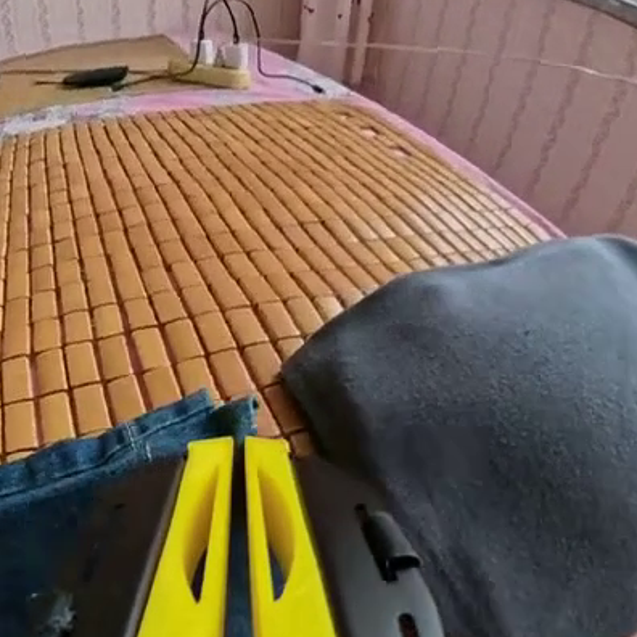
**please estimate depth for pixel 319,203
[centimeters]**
Close to 54.0 cm.

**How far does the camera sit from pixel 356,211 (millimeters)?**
Estimated at 541 mm.

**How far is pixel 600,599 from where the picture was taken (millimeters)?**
Estimated at 170 mm.

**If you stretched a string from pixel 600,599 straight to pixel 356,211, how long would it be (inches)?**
Straight line: 18.0 in.

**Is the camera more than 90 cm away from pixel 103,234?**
No

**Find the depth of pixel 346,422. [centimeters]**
Approximately 25.3 cm.

